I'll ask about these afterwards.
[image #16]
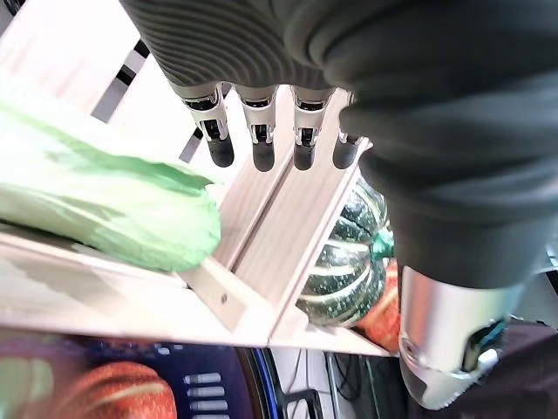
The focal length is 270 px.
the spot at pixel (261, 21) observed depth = 2.4in.
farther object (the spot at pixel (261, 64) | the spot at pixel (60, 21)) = The spot at pixel (60, 21).
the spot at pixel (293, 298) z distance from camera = 8.8in.
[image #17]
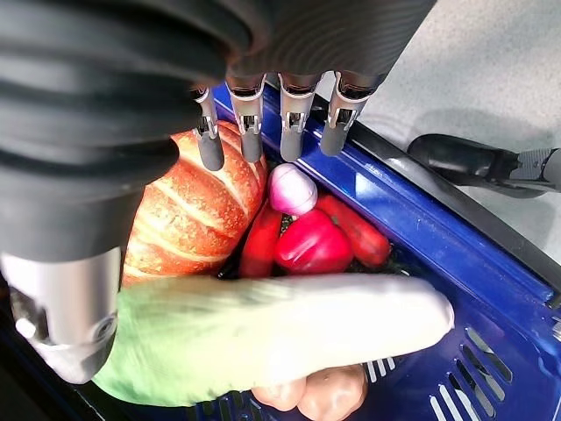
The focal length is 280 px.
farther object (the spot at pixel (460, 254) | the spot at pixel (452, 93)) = The spot at pixel (452, 93).
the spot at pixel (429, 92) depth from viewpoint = 19.5in.
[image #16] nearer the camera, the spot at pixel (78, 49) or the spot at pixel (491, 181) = The spot at pixel (491, 181).
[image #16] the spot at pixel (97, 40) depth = 7.9in.
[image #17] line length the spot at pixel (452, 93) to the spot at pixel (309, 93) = 20.0in.
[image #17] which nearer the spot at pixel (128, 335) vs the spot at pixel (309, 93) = The spot at pixel (309, 93).
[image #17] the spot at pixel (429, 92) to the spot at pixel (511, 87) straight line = 5.2in.
